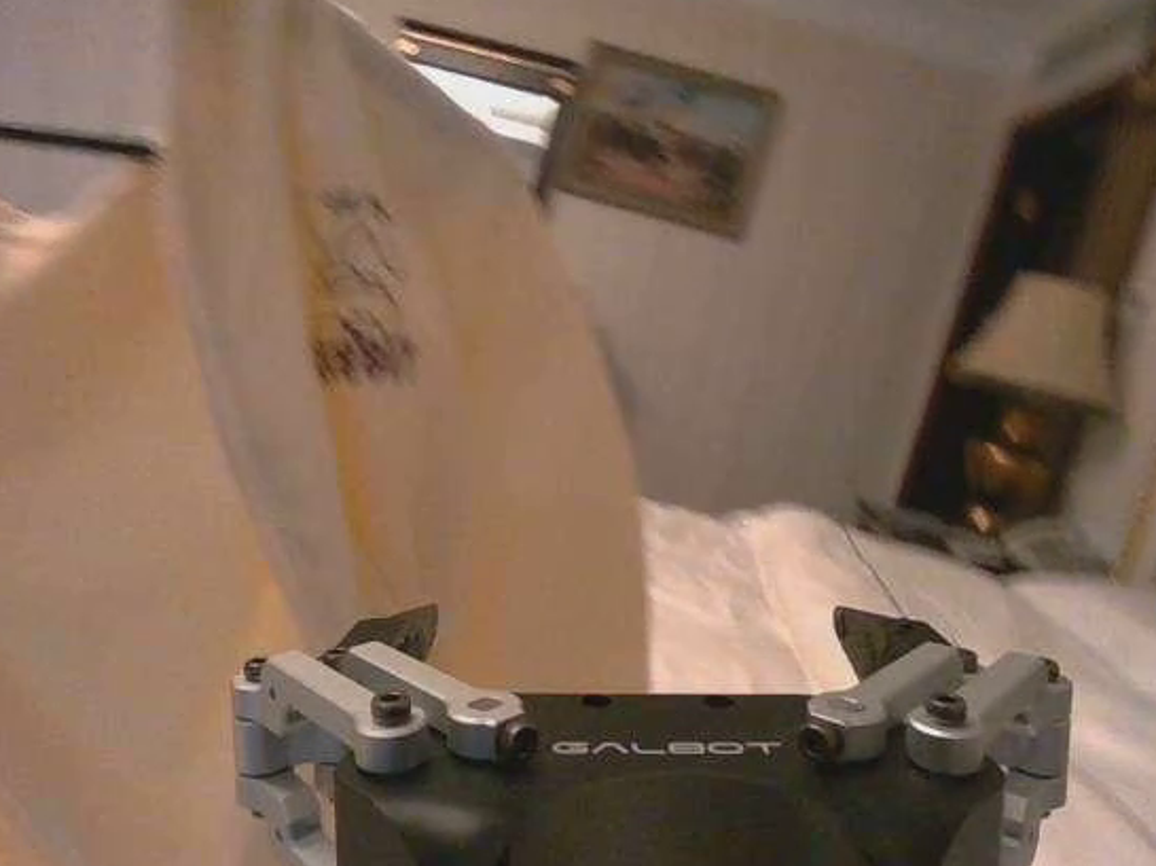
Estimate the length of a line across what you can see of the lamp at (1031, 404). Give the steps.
Real span ≈ 68.7 cm
Edges: (1025, 271), (1037, 510)
Apparent span = √((1037 - 1025)² + (510 - 271)²) = 239 px
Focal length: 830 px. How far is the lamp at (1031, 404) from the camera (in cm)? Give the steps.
Depth = focal length · real span / apparent span = 830 · 68.7 / 239 = 238.6 cm
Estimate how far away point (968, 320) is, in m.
3.464
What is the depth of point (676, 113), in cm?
348.7
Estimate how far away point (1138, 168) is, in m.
2.447
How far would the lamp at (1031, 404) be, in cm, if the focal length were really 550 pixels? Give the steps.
Depth = focal length · real span / apparent span = 550 · 68.7 / 239 = 158.1 cm
